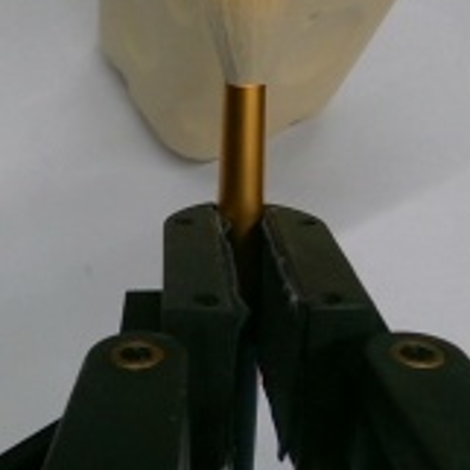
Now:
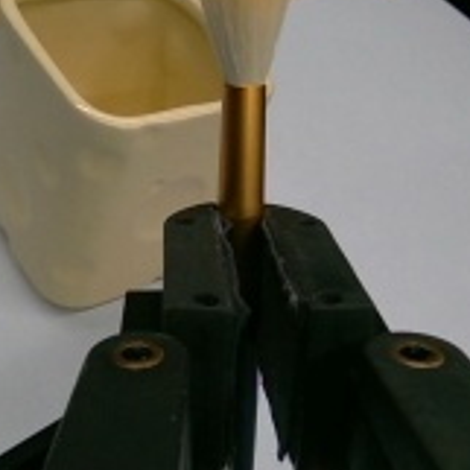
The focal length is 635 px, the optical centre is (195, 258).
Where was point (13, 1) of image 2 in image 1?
out of view
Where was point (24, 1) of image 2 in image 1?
out of view
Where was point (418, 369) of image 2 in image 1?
on the gripper
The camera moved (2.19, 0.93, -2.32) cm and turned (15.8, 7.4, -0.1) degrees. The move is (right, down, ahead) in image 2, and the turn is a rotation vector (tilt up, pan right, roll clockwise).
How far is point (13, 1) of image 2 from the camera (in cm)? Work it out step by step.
In image 1: out of view, so can't triangulate
Depth by eye ≈ 21.2 cm
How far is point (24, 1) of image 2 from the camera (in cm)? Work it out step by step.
In image 1: out of view, so can't triangulate
Depth by eye ≈ 22.3 cm
